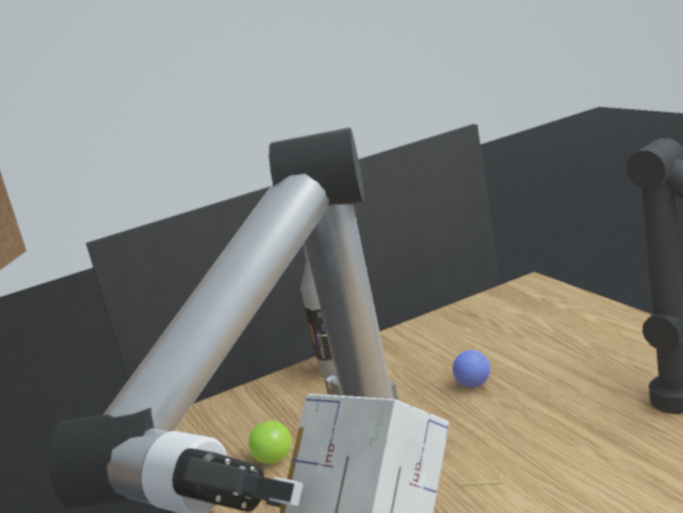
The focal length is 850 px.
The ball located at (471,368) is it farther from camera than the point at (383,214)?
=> no
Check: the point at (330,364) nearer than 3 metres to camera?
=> yes
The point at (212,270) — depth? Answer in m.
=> 0.85
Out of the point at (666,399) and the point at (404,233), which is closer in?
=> point at (666,399)
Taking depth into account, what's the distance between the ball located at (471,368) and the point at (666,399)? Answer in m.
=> 0.32
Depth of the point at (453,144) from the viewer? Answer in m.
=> 2.00
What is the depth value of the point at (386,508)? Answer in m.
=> 0.59
